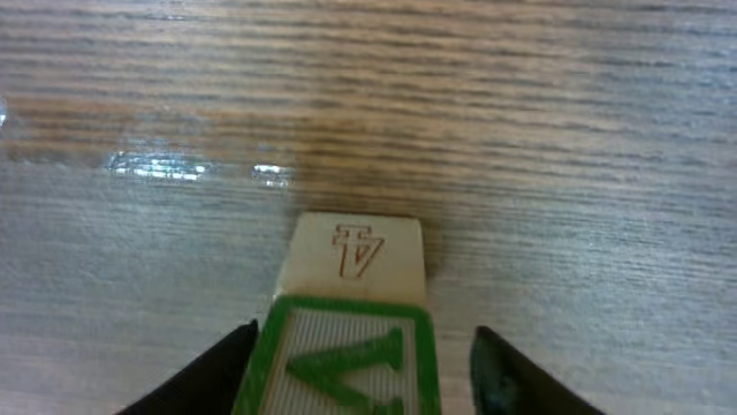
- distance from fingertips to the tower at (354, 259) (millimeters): 26
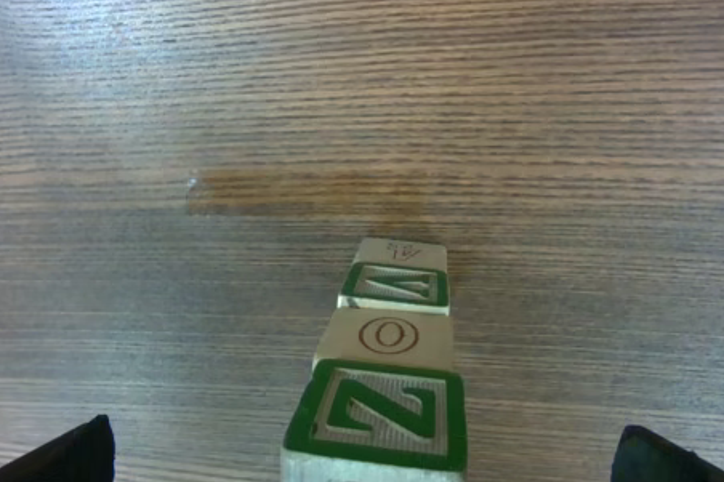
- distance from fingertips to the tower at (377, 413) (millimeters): 8
